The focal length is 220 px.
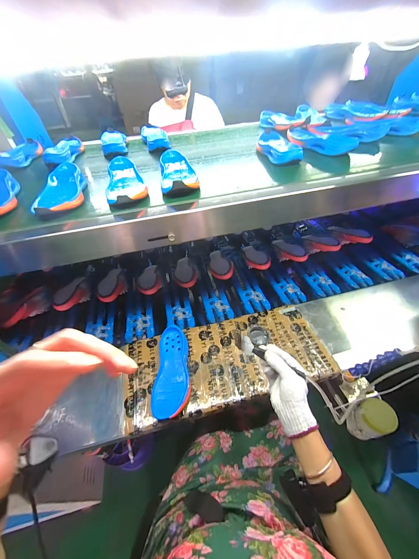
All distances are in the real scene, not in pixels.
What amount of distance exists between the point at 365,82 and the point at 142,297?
199.2 centimetres

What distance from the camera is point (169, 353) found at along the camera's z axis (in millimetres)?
629

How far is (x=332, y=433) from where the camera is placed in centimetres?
108.2

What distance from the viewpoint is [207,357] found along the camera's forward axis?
2.104 ft

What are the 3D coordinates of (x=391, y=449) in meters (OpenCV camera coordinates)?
(0.739, 0.692, 0.904)

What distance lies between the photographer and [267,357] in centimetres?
46.6

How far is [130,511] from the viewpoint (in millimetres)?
976

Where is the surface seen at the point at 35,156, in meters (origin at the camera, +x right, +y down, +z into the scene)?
(-0.616, -0.434, 0.786)

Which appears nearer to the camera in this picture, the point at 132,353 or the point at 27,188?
the point at 132,353

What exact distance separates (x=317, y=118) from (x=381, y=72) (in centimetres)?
100.3

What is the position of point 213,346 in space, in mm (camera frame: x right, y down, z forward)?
(13, 199, 664)

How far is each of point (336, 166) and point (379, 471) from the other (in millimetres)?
1231

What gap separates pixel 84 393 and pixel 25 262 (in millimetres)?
426

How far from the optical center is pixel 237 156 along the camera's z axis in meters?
0.718

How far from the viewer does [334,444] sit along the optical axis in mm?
1069

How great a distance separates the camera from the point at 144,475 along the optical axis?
3.410ft

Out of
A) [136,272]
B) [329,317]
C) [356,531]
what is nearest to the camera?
[356,531]

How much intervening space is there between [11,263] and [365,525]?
0.940 m

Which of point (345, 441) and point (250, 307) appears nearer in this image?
point (250, 307)

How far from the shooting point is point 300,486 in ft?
1.270

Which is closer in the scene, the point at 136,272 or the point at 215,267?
the point at 215,267

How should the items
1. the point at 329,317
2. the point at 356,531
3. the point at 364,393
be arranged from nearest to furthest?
the point at 356,531 → the point at 364,393 → the point at 329,317

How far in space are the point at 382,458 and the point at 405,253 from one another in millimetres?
866
